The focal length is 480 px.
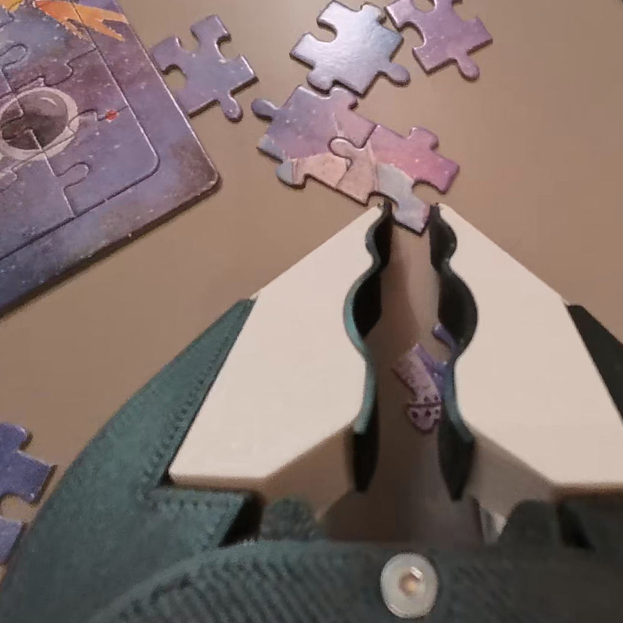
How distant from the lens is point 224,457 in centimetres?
7.3

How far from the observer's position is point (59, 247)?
0.569ft

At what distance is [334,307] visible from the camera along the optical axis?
94mm

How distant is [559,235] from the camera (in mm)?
139

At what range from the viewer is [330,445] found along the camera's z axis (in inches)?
2.82

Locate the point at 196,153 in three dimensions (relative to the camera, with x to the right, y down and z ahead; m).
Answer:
(-0.036, -0.054, 0.168)

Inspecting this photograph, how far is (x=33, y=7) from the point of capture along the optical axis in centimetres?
19.0

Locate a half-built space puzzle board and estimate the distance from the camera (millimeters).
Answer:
(99,149), 176 millimeters

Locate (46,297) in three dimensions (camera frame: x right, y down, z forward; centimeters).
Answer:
(-7.9, -0.7, 17.3)

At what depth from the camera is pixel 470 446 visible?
70 millimetres

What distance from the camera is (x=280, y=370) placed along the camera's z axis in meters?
0.084

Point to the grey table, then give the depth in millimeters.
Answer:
(554, 62), 146 millimeters
